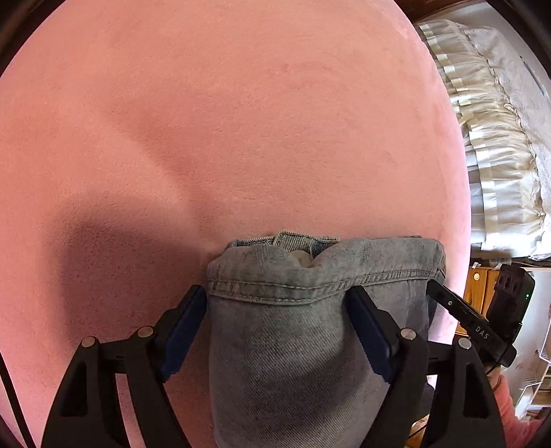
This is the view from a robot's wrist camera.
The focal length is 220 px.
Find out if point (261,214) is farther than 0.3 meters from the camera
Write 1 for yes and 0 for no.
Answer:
0
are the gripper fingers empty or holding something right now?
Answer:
They're holding a piece of grey cloth.
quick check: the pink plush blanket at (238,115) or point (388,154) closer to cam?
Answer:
pink plush blanket at (238,115)
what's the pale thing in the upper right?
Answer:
cream ruffled fabric
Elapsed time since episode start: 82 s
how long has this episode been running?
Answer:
82 seconds
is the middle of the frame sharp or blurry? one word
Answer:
sharp
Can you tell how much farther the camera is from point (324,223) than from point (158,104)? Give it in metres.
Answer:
0.043
